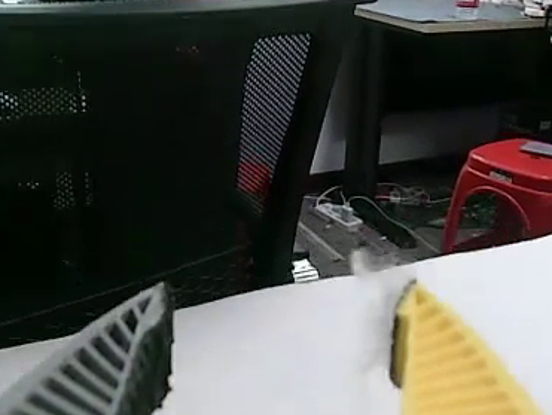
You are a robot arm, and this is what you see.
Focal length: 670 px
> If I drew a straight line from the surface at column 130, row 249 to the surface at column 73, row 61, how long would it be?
19.7 cm
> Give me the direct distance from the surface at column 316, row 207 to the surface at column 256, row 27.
194.9 cm
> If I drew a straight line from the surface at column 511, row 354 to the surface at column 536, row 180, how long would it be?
123.6 cm
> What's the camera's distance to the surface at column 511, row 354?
41.0 cm
